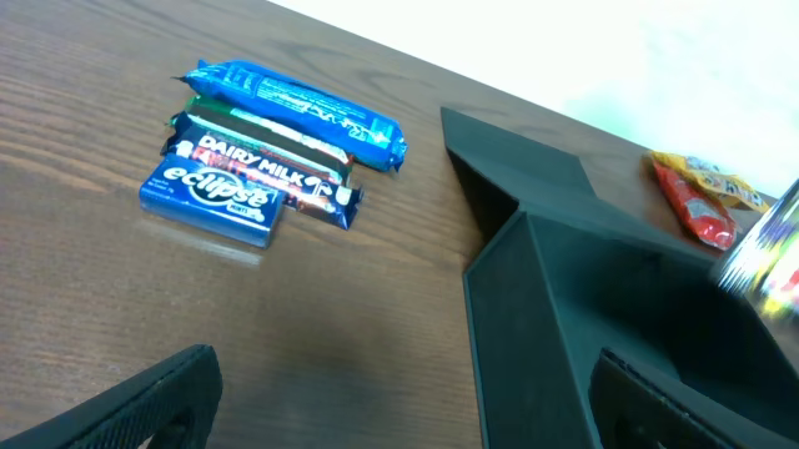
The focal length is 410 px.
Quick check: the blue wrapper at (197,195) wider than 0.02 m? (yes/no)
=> Yes
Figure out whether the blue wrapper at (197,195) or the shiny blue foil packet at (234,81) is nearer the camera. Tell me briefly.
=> The blue wrapper is nearer.
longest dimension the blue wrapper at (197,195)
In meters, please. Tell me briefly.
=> About 0.08 m, I think.
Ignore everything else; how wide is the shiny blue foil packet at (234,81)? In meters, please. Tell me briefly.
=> The shiny blue foil packet at (234,81): about 0.04 m.
